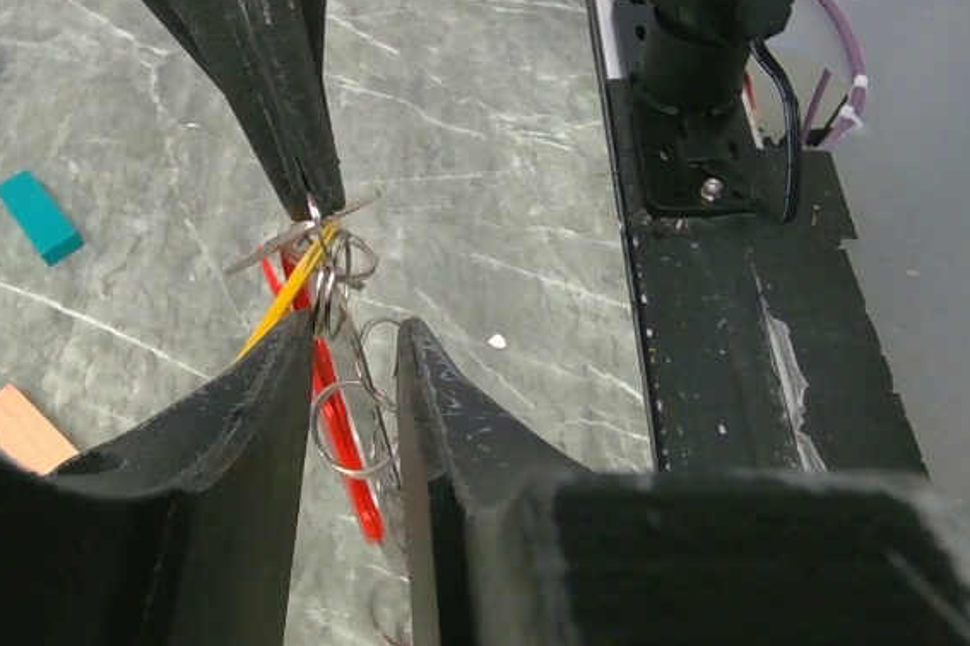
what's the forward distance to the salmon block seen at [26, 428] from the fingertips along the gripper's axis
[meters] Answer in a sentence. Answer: The approach-axis offset between the TCP and the salmon block seen at [26, 428] is 0.082 m.
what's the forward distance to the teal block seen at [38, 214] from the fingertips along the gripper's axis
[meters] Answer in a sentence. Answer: The approach-axis offset between the TCP and the teal block seen at [38, 214] is 0.224 m.
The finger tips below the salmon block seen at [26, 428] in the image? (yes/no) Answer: No.
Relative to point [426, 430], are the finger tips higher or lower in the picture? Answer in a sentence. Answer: In the picture, the finger tips appear higher than point [426, 430].
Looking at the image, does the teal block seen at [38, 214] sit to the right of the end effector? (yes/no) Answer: no
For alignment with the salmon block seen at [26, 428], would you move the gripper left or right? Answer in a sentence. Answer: To bring the tool in line with the salmon block seen at [26, 428], nudge it left.
